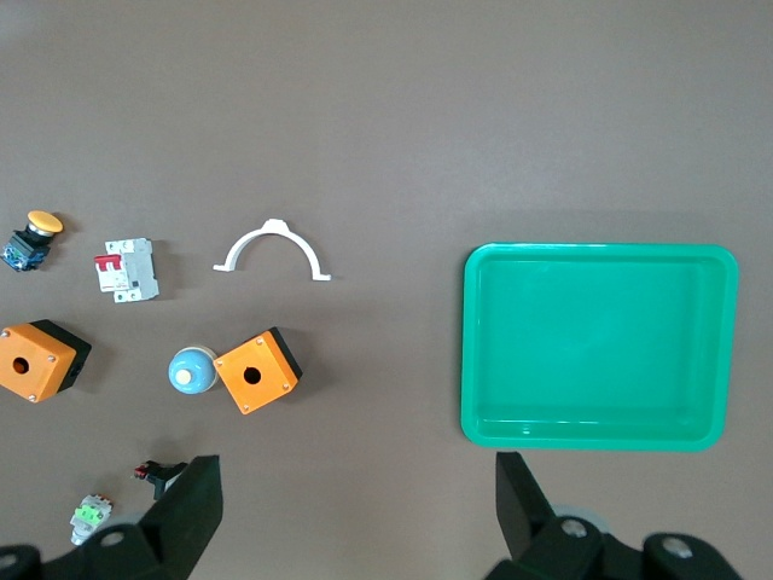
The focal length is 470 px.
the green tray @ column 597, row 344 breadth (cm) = 33
